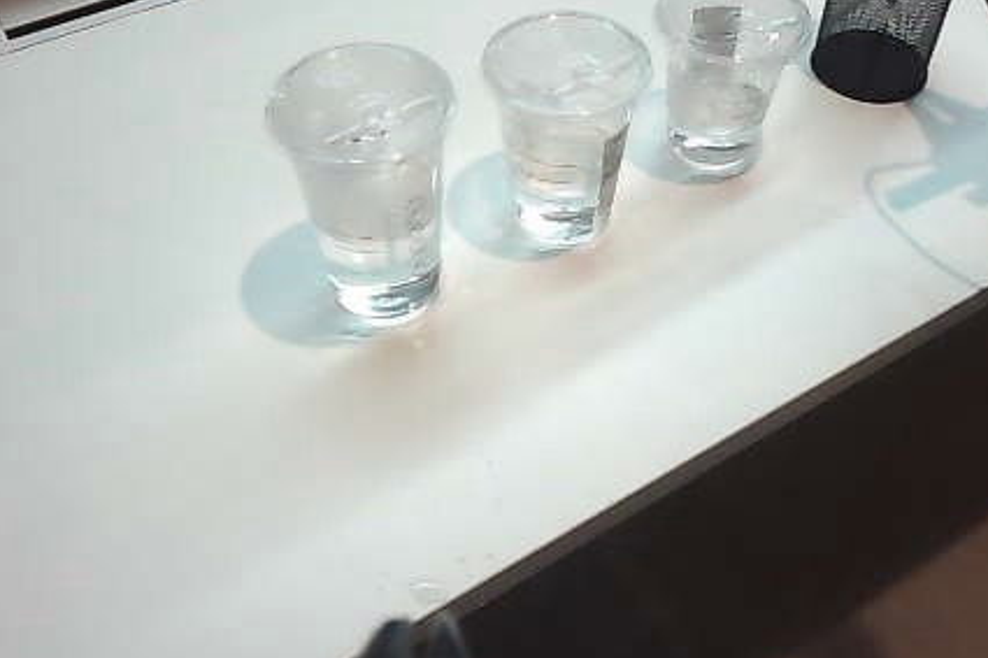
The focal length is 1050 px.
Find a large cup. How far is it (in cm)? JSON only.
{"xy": [359, 110], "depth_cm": 53.9}
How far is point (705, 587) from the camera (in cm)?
143.7
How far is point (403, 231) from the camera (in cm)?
56.7
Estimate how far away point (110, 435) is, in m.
0.573
